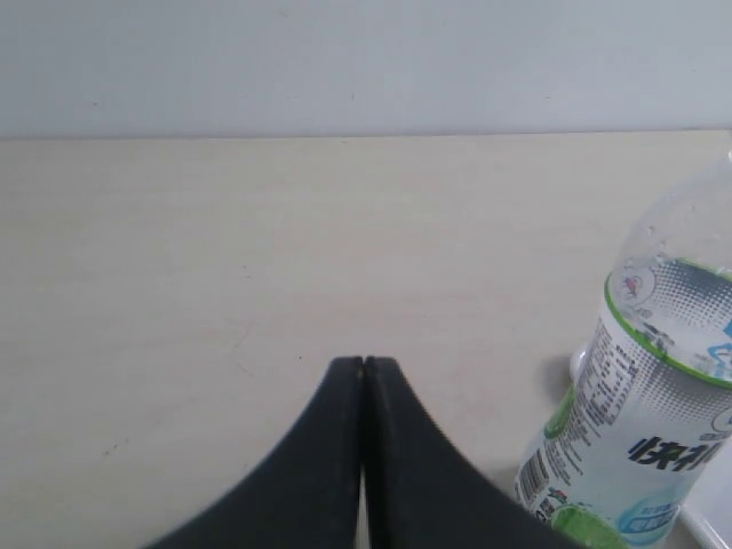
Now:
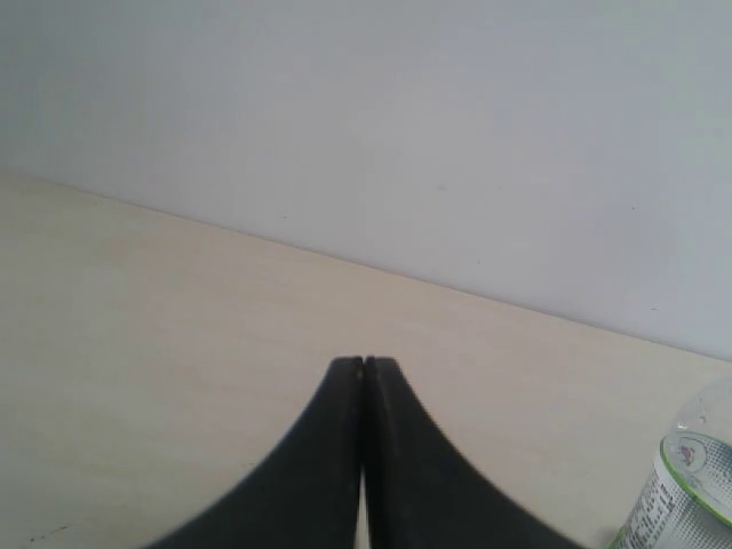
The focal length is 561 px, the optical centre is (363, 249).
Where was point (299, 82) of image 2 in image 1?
out of view
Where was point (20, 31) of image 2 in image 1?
out of view
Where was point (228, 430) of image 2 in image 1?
[77, 410]
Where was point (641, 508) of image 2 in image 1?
[593, 372]
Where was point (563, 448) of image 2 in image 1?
[485, 286]
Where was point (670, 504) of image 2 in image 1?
[632, 369]
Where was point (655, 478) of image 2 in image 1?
[607, 338]
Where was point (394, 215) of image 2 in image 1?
[235, 65]
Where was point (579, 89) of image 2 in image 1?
out of view
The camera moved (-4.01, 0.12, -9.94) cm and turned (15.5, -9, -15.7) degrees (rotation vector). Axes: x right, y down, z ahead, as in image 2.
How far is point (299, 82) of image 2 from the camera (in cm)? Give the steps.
Same point in image 1: out of view, so can't triangulate
Estimated depth ≈ 61.3 cm
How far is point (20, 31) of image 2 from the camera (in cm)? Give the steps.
Same point in image 1: out of view, so can't triangulate
Estimated depth ≈ 59.4 cm
